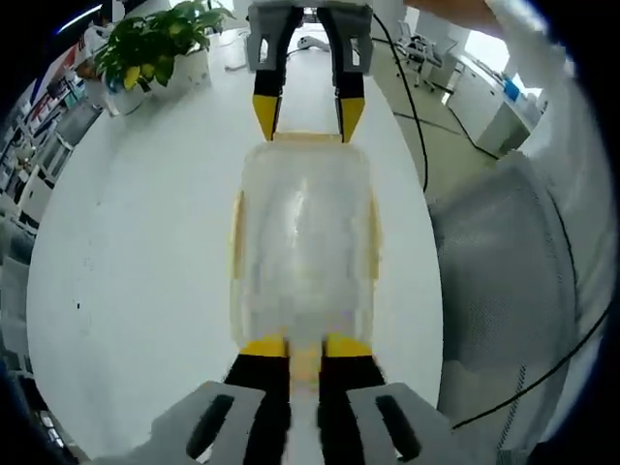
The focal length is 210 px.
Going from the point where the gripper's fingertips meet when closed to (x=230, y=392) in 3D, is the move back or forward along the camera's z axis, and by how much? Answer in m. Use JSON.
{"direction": "back", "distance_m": 0.072}

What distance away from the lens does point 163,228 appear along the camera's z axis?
237 millimetres

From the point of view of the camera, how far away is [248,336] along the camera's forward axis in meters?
0.19

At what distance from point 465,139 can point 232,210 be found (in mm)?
2567

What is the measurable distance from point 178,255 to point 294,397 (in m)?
0.22

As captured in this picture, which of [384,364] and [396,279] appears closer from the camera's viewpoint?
[384,364]

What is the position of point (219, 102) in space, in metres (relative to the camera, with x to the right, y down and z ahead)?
(-0.197, -0.307, 0.353)

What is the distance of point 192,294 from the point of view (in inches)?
8.15

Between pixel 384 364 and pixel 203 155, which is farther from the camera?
pixel 203 155

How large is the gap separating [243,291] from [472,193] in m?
0.31

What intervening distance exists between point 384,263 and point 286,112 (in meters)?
0.31

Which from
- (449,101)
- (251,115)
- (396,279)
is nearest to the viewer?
(396,279)

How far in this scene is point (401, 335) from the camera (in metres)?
0.20

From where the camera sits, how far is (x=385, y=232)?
0.803 ft

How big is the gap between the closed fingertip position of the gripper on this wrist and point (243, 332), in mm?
106

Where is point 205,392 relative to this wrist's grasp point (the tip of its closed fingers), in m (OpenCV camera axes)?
(-0.032, 0.002, -0.075)

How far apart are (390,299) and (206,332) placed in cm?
21.1

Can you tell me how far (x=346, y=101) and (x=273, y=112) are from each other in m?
0.06

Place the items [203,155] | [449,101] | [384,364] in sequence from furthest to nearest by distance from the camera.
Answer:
1. [449,101]
2. [203,155]
3. [384,364]

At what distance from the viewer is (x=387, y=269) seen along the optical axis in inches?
8.95

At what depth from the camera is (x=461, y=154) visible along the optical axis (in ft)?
4.81

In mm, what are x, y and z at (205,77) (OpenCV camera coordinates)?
(-277, -441, 377)

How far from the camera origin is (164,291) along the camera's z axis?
206mm

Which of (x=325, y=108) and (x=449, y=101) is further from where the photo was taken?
(x=449, y=101)

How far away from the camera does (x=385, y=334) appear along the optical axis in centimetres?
19.9

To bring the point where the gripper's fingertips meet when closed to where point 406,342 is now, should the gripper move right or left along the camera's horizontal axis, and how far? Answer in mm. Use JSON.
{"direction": "right", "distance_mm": 117}

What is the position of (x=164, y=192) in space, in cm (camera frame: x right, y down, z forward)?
(-22.5, -7.4, 26.0)
